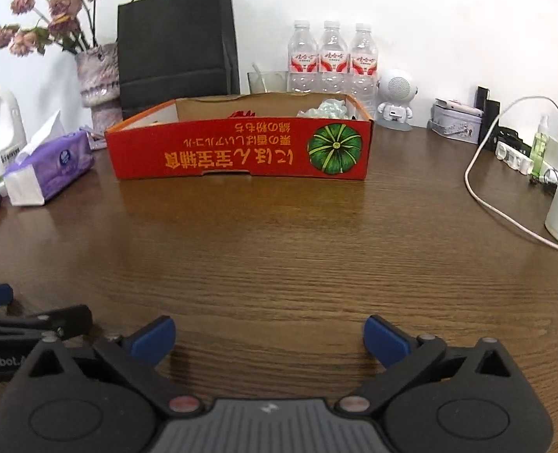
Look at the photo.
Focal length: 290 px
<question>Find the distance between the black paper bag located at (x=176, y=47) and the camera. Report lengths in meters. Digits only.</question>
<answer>0.476</answer>
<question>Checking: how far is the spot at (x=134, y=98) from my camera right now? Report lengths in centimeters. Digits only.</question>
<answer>53.3</answer>
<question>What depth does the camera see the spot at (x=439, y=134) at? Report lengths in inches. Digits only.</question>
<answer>21.6</answer>
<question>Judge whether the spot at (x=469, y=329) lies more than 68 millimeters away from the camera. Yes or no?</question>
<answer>yes</answer>
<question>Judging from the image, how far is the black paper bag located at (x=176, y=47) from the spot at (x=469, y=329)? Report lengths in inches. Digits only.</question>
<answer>24.6</answer>
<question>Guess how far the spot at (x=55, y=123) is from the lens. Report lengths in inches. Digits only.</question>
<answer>13.0</answer>
